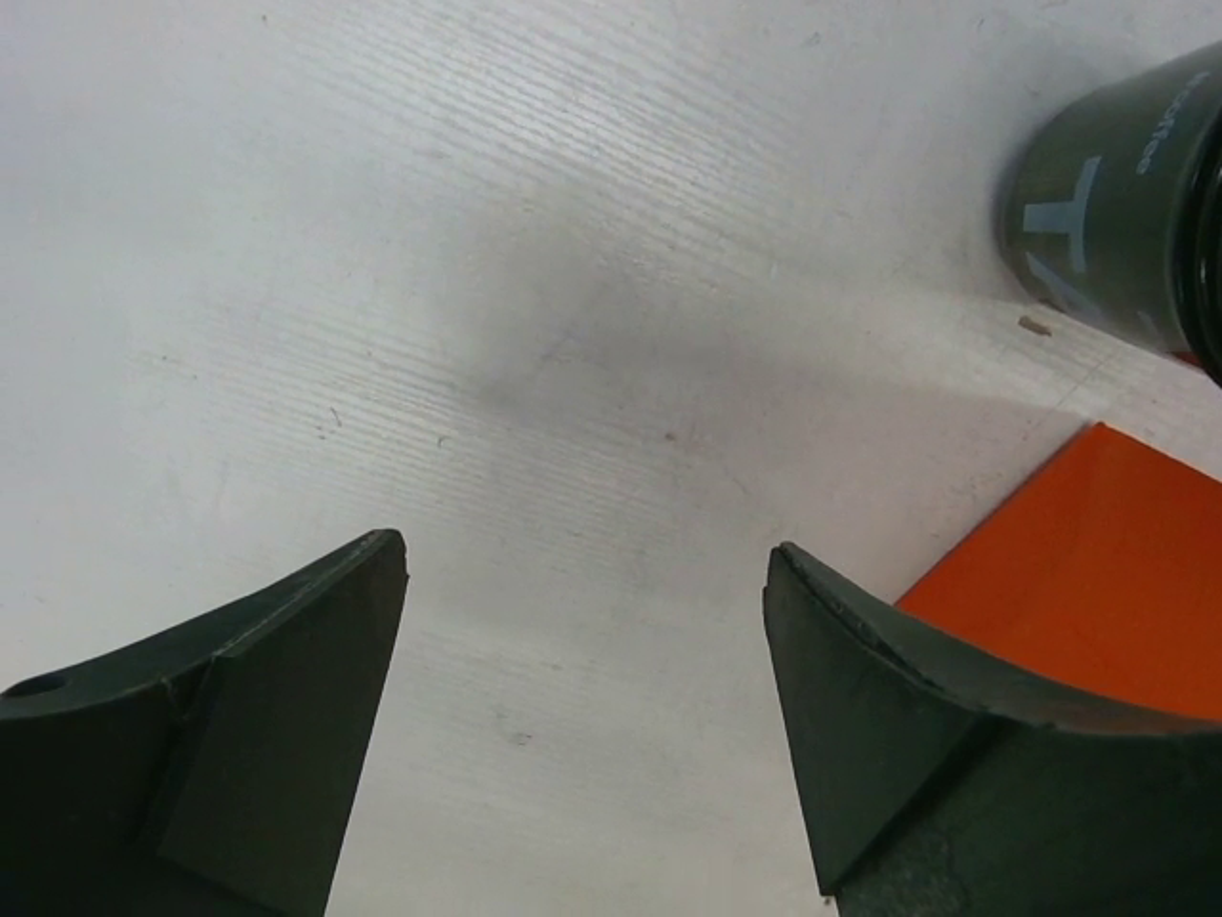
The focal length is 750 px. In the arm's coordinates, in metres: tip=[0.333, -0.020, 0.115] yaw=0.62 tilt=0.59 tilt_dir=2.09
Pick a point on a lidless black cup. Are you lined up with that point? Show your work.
Lidless black cup: at (1110, 230)
Spot straight below the gripper: (574, 428)
Offset right in the image ≈ 0.120 m
Offset up in the image ≈ 0.063 m
Image right, in the arm's axes = (cos(yaw), sin(yaw)) = (cos(0.62), sin(0.62)) = (0.814, 0.581)
Image up, in the arm's axes = (-sin(yaw), cos(yaw)) = (-0.581, 0.814)
Move = offset right × image right + offset up × image up = 0.120 × (0.814, 0.581) + 0.063 × (-0.581, 0.814) = (0.061, 0.121) m
Target = tip + move = (0.333, -0.020) + (0.061, 0.121) = (0.394, 0.101) m
Distance to move = √(0.061² + 0.121²) = 0.136 m
Lined up (within 0.02 m)? 0.136 ≥ 0.02, so no
